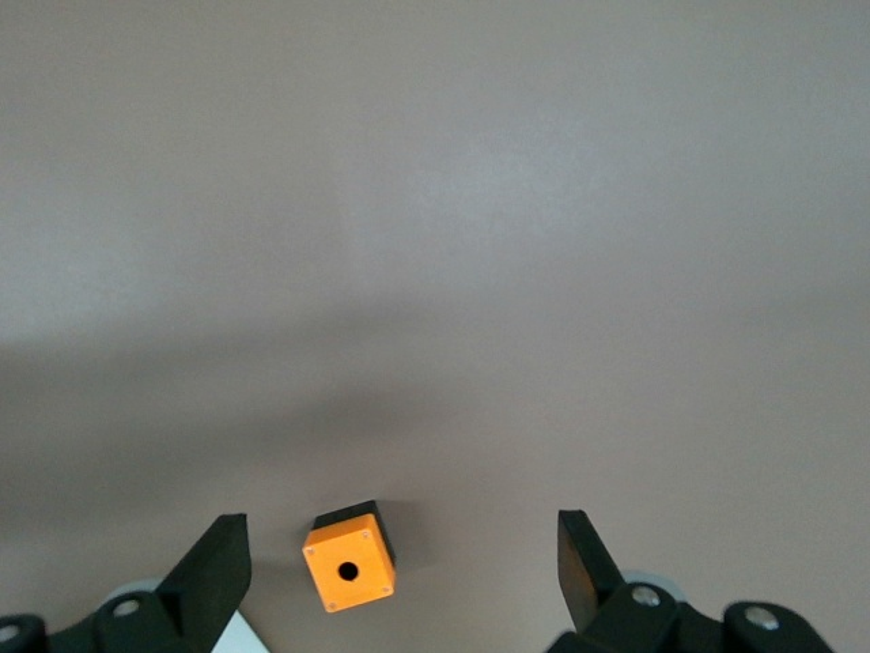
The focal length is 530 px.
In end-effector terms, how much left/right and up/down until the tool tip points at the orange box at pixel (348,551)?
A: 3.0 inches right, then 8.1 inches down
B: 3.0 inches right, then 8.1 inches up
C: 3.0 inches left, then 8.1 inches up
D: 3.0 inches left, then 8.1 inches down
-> D
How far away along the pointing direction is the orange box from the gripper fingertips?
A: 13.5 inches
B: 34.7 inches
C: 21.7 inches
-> A
